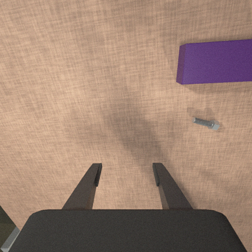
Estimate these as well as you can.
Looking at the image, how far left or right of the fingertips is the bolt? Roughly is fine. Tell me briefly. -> 11 cm to the right, approximately.
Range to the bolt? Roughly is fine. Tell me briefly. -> 18 cm, roughly.
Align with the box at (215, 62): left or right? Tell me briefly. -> Right, that's it.
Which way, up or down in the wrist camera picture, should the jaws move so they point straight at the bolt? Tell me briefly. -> Up from the camera's view.
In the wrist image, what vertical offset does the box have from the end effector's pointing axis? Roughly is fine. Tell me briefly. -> Approximately 10 cm up.
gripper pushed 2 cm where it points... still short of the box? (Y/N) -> Y
